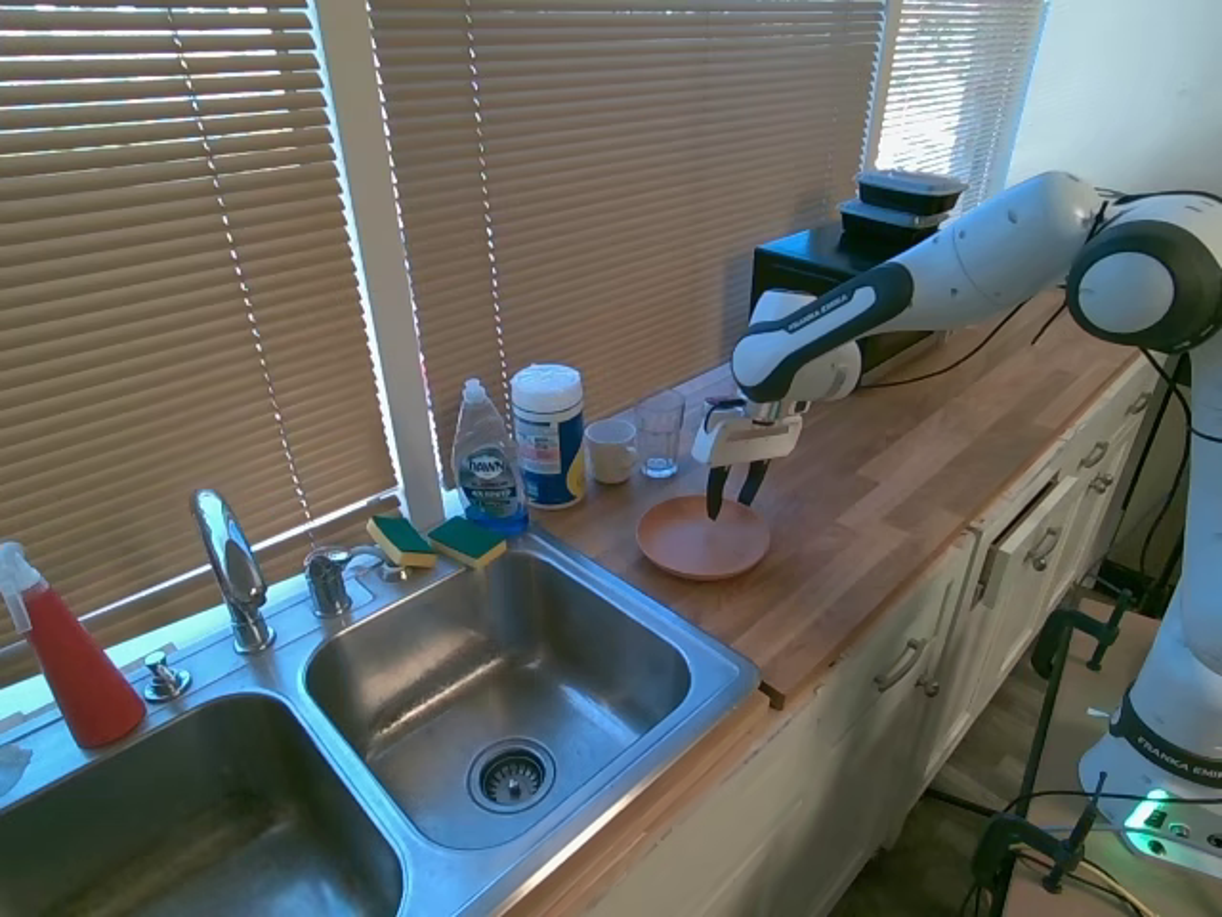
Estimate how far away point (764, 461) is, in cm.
116.7
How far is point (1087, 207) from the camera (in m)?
0.70
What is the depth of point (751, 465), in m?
1.18
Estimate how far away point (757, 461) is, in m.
1.17
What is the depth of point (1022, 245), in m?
0.73
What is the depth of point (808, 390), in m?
0.96
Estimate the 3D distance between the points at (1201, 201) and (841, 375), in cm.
39.5
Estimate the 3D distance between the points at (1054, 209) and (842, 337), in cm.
23.0
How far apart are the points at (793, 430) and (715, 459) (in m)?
0.17
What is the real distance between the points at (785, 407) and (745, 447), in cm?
8.1
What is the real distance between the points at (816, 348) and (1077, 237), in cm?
27.0
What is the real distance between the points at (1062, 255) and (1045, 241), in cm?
2.2
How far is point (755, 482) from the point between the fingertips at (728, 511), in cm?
6.0
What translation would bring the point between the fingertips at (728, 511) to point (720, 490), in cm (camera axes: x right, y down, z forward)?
-2.0, -3.5, -5.4
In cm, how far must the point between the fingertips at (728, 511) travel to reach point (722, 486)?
7.0
